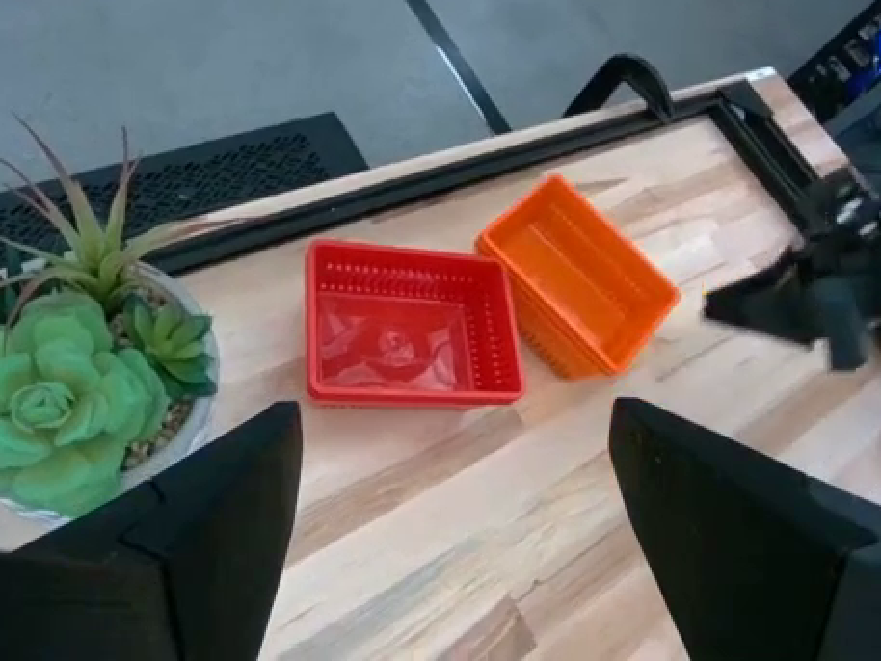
Please say distance from gripper finger tip until the red basket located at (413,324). A rough figure will do.
=> approximately 397mm
